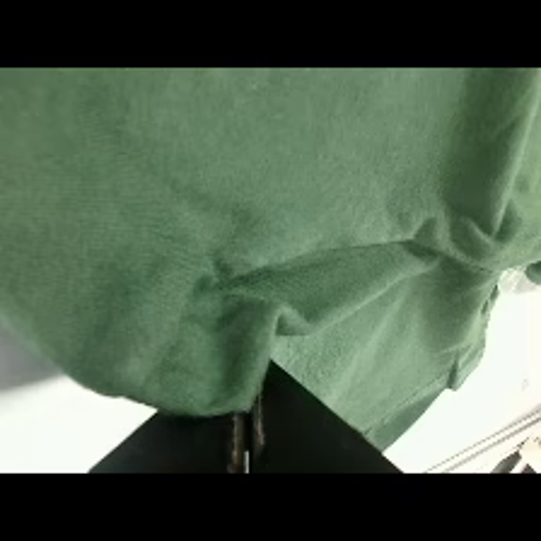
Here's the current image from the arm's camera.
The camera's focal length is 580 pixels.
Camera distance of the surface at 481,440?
38.3 centimeters.
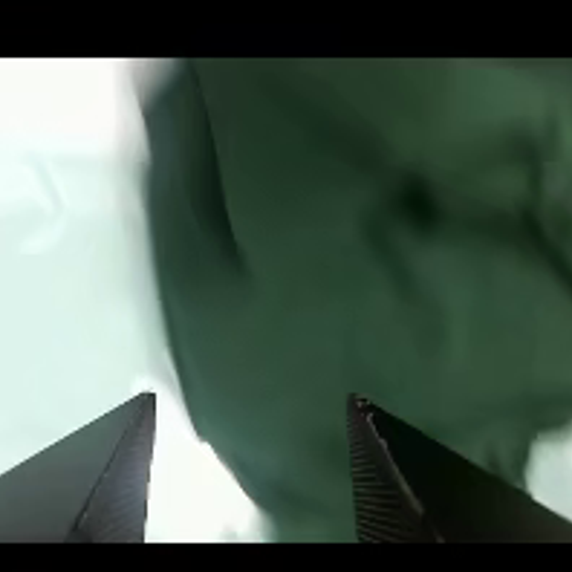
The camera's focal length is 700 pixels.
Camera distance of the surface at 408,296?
33.7 centimeters.
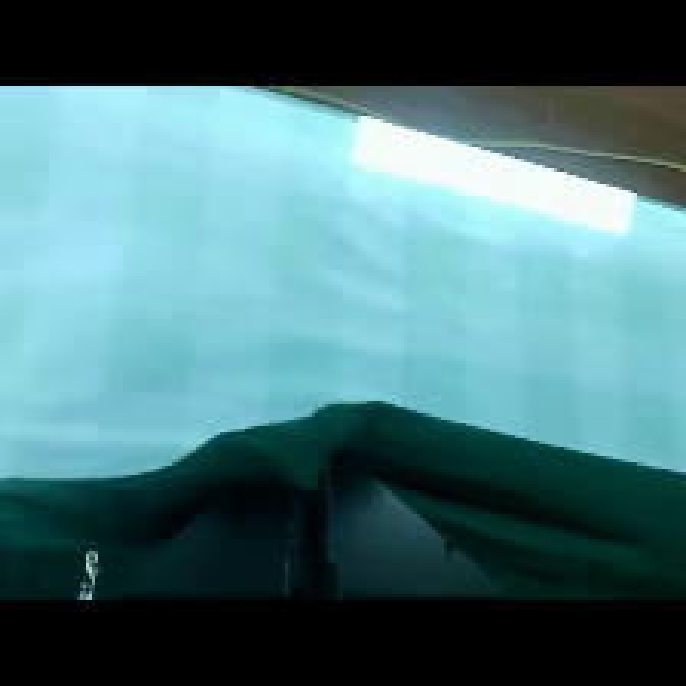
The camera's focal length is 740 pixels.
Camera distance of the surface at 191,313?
34.6 centimeters.
